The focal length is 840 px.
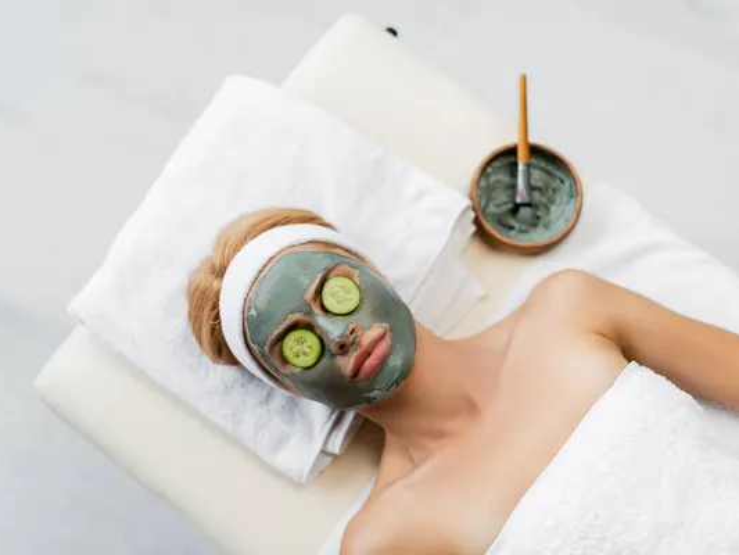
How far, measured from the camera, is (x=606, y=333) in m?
1.25

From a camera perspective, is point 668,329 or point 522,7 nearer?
point 668,329

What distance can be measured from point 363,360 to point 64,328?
1153 millimetres

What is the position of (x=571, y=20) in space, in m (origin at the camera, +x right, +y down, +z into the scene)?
(0.50, -0.64, 2.06)

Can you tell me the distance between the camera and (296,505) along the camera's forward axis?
1.39 meters

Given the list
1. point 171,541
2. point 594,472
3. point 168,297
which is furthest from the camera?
point 171,541

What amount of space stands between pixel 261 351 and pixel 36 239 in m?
1.14

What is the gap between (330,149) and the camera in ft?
4.62

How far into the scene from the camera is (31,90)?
214 cm

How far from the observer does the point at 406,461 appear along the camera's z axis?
4.32ft

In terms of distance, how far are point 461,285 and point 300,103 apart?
16.5 inches

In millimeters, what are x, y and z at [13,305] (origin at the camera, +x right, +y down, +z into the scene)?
(-854, 68, 2026)

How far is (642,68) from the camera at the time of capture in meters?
2.01

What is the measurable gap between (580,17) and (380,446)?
1228 mm

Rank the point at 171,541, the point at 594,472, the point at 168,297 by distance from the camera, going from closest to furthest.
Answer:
the point at 594,472, the point at 168,297, the point at 171,541

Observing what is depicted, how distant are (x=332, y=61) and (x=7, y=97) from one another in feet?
3.42

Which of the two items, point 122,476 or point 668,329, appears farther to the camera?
point 122,476

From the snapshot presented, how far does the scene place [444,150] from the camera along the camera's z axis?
149 centimetres

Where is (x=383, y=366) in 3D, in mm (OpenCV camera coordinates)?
(19, 121, 1133)

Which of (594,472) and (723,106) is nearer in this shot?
(594,472)

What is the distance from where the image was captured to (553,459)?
3.88 feet

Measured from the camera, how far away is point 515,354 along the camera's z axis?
1282mm

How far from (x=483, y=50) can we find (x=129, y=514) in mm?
1394
